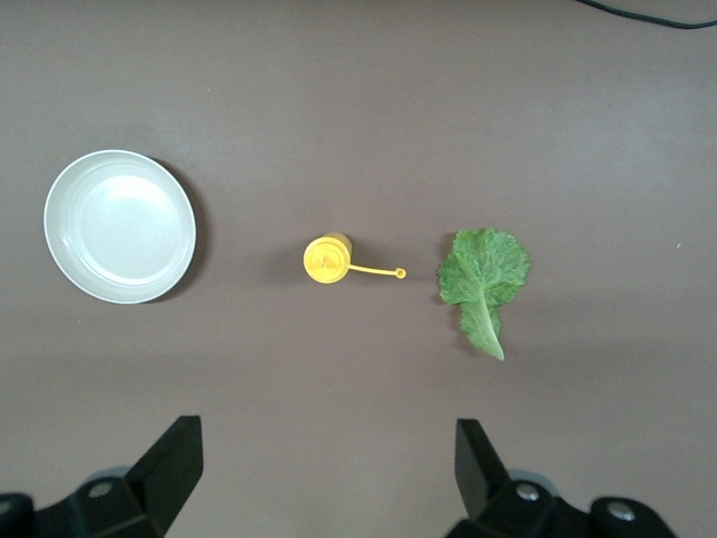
depth from camera for the spot at pixel x=180, y=48
[A] 33.1 cm
[B] 54.6 cm
[C] 90.0 cm
[D] 20.1 cm
[B] 54.6 cm
Give me the depth of the spot at pixel x=629, y=201.
[A] 108.3 cm
[B] 56.7 cm
[C] 29.7 cm
[D] 206.7 cm
[B] 56.7 cm
Find the depth of the spot at pixel x=525, y=432.
[A] 31.2 cm
[B] 61.9 cm
[C] 122.9 cm
[B] 61.9 cm
What is the true 3D distance from the spot at pixel x=629, y=201 to the spot at pixel x=418, y=314?
[A] 22.1 cm
[B] 31.5 cm
[C] 10.9 cm
[D] 15.5 cm
[B] 31.5 cm
What depth would a depth sensor at the camera report for the spot at pixel x=418, y=314?
[A] 130.1 cm
[B] 59.5 cm
[C] 27.2 cm
[D] 284.4 cm
[B] 59.5 cm
